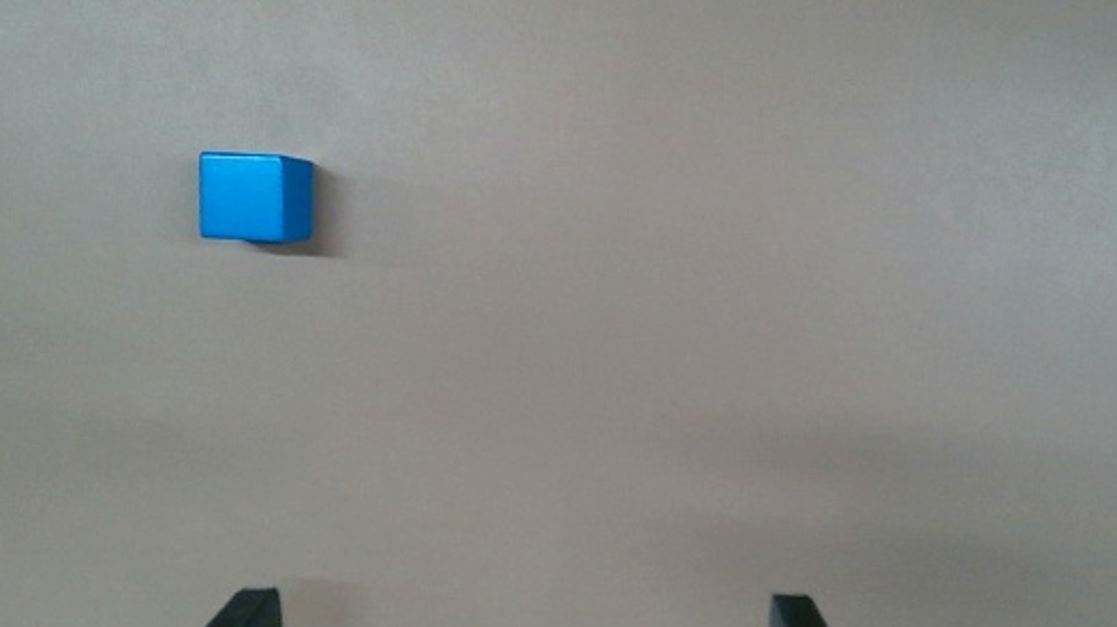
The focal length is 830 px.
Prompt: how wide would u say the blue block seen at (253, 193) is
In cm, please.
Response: 6.3 centimeters

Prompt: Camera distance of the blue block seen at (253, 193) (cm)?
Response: 48.1 centimeters

